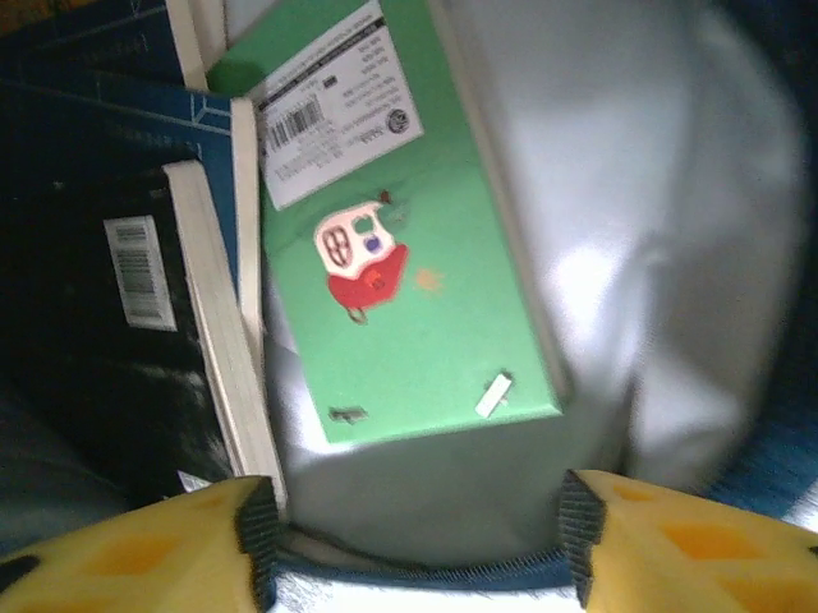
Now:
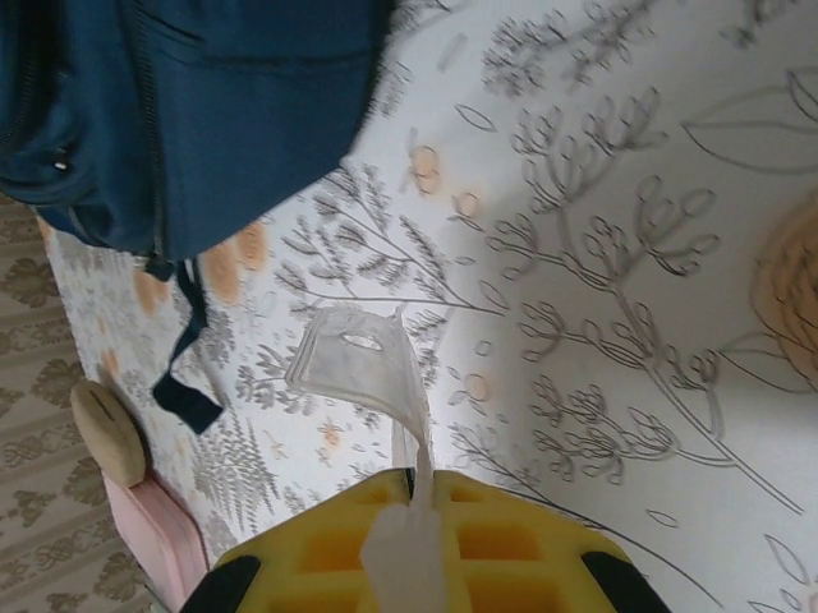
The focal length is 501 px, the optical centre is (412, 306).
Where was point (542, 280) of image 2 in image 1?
out of view
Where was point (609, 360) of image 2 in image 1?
out of view
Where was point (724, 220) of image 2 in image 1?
out of view
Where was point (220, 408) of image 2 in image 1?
out of view
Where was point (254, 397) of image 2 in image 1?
out of view
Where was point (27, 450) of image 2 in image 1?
out of view
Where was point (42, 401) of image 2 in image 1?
out of view
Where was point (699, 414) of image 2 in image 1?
out of view
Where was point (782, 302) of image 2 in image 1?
out of view
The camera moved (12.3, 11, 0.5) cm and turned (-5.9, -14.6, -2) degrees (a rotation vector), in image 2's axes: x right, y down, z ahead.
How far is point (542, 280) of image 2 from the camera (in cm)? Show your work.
In image 1: out of view, so can't triangulate
Depth ≈ 12.8 cm
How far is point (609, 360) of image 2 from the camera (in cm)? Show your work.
In image 1: out of view, so can't triangulate
Depth ≈ 12.0 cm
